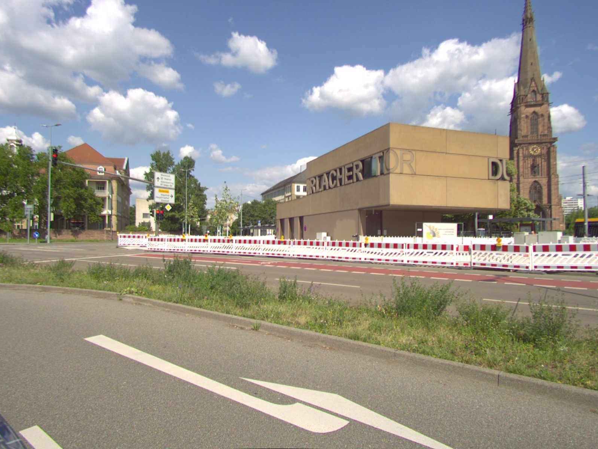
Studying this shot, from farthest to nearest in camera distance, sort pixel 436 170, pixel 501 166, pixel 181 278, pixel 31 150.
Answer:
pixel 31 150 → pixel 501 166 → pixel 436 170 → pixel 181 278

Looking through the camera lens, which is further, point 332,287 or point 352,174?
point 352,174

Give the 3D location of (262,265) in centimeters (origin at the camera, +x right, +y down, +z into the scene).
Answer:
(-164, 178, 1650)

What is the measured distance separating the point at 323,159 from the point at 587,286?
70.6 ft

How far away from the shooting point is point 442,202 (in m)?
23.0

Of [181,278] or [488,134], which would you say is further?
[488,134]

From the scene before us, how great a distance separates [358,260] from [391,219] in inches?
314

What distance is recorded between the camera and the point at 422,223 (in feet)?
88.4

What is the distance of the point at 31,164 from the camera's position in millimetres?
73596

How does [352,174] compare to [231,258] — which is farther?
[352,174]

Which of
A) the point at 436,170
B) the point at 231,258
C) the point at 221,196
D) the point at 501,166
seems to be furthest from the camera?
the point at 221,196

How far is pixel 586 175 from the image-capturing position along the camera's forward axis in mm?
32868

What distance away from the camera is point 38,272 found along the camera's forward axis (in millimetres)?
11584

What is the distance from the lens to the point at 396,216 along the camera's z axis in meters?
26.1

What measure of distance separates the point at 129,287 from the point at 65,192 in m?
77.1

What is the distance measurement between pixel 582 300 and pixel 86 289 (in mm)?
11038

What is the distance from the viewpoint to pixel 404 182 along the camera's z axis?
22130 millimetres

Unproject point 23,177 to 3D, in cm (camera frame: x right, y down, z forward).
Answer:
(-5363, -891, 6976)

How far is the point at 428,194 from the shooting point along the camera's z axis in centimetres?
2270

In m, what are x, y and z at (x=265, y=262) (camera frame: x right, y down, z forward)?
(-1.60, 1.79, 17.83)

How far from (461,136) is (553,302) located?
1768cm

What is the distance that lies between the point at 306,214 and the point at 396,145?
13316mm

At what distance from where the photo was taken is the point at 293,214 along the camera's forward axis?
1457 inches
